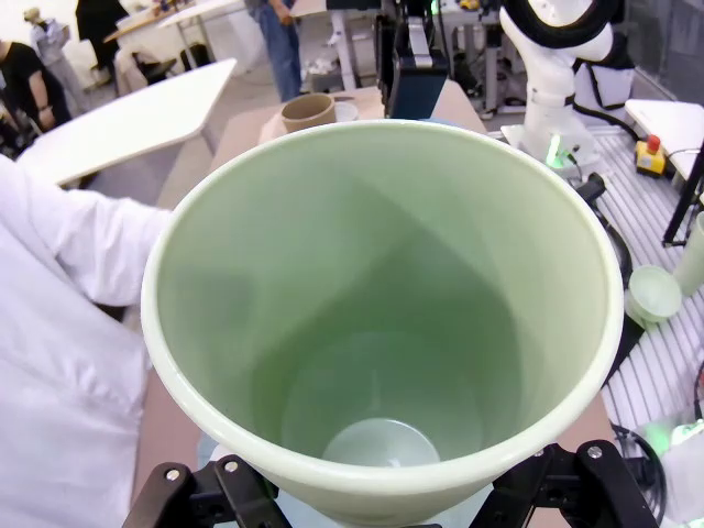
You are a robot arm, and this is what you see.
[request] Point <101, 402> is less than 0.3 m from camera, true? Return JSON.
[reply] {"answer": false}
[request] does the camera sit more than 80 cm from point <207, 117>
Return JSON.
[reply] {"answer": true}
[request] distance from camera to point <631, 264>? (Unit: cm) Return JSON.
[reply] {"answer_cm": 66.3}
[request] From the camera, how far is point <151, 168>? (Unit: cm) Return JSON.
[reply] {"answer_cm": 256.3}
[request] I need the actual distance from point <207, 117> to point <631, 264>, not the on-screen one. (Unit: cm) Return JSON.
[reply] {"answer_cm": 114.8}
